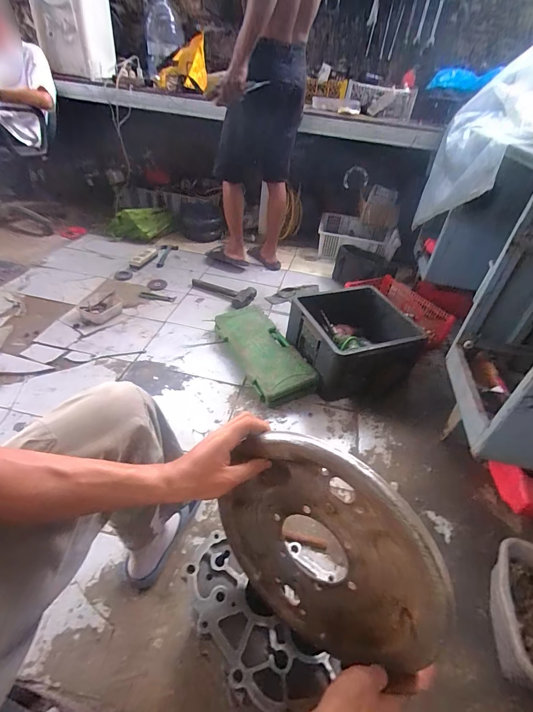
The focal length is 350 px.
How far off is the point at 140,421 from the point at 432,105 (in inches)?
102.46

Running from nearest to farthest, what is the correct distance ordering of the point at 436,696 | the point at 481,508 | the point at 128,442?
the point at 128,442 < the point at 436,696 < the point at 481,508

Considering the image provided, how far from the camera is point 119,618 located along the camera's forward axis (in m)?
0.69

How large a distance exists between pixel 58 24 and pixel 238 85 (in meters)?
1.14

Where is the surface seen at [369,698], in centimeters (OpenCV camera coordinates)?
(10.1, 33.6, 34.1)

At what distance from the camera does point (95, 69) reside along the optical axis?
1711 mm

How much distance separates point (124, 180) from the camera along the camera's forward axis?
2178 millimetres

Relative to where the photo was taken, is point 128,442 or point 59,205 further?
point 59,205

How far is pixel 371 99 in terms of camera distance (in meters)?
2.08

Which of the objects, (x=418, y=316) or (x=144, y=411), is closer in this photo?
(x=144, y=411)

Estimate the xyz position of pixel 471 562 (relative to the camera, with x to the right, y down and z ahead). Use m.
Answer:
(0.499, 0.502, 0.845)

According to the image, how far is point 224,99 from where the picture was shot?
1274mm

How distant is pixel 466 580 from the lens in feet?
2.66

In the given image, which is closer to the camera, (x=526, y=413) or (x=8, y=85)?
(x=526, y=413)

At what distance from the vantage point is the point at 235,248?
2033 mm

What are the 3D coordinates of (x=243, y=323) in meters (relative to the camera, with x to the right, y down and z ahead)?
(-0.093, -0.127, 1.383)

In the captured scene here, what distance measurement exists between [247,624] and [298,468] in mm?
269

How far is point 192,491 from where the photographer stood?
0.39m

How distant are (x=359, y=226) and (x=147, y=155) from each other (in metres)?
1.53

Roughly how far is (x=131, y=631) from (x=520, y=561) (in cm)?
83.1

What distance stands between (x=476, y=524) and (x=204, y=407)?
2.751 feet

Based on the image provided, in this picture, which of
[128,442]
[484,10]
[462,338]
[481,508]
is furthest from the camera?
[484,10]

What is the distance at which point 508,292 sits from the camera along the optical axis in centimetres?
102.5
